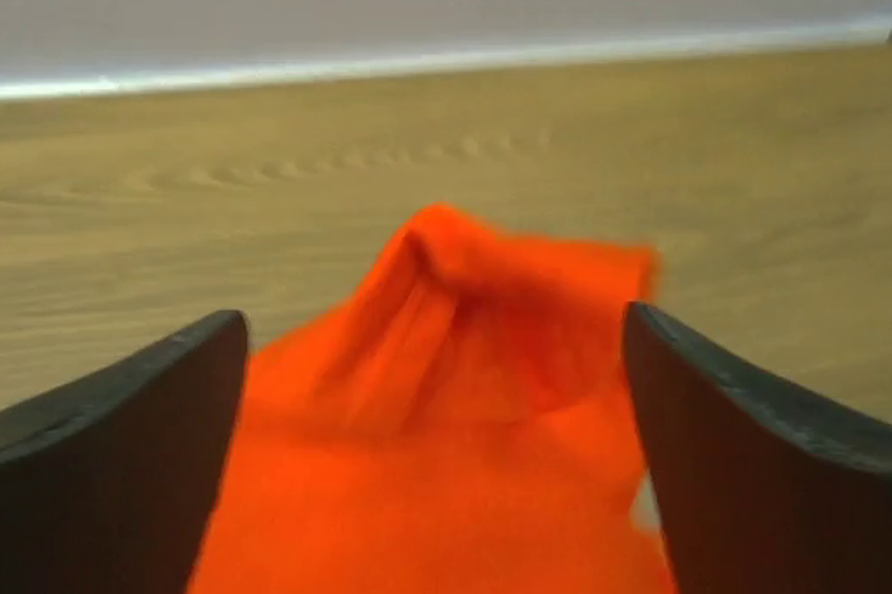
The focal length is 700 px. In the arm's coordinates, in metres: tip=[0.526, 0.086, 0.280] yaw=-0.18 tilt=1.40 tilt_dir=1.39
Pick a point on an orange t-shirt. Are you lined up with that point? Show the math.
Orange t-shirt: at (437, 465)
Going straight down, the gripper lands at: (438, 500)
Offset right in the image ≈ -0.001 m
Offset up in the image ≈ 0.016 m
Image right, in the arm's axes = (cos(yaw), sin(yaw)) = (cos(-0.18), sin(-0.18)) = (0.984, -0.179)
Image up, in the arm's axes = (-sin(yaw), cos(yaw)) = (0.179, 0.984)
Move = offset right · image right + offset up · image up = -0.001 · (0.984, -0.179) + 0.016 · (0.179, 0.984) = (0.002, 0.016) m
Target = tip + move = (0.526, 0.086) + (0.002, 0.016) = (0.528, 0.102) m
Distance to move = √(0.002² + 0.016²) = 0.016 m
Lined up (within 0.02 m)? 0.016 < 0.02, so yes
